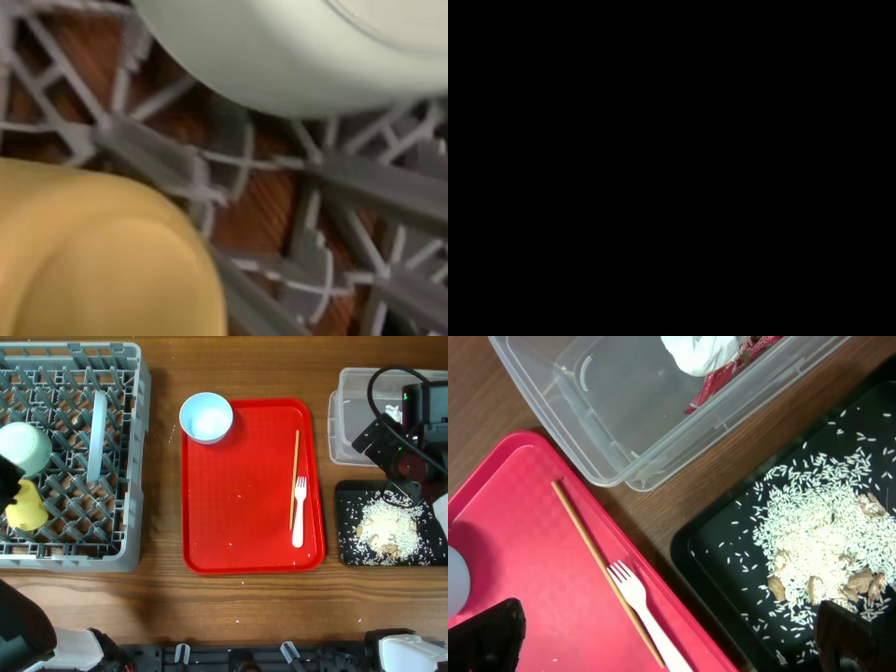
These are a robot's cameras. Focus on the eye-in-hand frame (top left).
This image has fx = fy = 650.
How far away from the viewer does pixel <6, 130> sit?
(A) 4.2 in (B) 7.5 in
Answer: (B)
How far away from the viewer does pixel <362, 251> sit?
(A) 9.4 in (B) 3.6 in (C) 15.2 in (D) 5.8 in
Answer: (A)
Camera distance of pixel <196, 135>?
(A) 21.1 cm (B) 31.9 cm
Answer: (A)
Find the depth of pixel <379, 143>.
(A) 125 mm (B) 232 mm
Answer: (B)
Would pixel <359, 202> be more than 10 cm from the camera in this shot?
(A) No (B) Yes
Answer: (B)
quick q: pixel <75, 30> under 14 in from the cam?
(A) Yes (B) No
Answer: (A)
